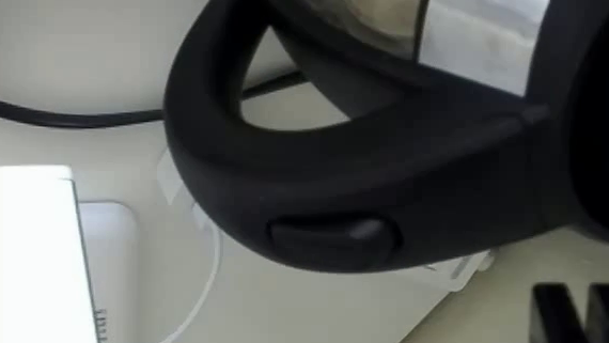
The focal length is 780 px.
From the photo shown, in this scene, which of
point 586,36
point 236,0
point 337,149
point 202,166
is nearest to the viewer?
point 586,36

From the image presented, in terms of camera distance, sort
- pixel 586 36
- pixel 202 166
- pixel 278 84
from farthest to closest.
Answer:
pixel 278 84, pixel 202 166, pixel 586 36

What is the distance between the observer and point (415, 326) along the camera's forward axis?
21.07 inches

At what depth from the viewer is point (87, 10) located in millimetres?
353

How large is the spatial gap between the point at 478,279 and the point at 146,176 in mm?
244

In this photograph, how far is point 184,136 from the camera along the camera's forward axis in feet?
0.780

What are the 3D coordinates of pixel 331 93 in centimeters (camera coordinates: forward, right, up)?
(27.5, 1.0, 2.6)

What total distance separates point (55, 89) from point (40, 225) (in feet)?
0.445

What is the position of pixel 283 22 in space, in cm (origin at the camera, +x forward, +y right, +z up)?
(28.4, -0.6, 5.1)

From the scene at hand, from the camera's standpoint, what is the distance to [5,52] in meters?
0.351

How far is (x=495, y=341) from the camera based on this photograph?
50.5 centimetres

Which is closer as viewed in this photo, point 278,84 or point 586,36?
point 586,36

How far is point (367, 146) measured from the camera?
202 millimetres

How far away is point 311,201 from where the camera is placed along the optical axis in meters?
0.203

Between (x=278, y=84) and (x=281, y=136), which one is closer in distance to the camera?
(x=281, y=136)

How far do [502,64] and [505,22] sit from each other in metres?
0.010

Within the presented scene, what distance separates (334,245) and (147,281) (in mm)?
247

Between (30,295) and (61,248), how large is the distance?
0.016 metres

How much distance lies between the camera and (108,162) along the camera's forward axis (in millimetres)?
392

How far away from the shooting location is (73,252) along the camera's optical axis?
0.799ft

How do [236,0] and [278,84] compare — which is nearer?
[236,0]

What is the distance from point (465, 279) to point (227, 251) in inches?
6.80

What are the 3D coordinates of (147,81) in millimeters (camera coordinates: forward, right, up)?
(376, -68, 39)
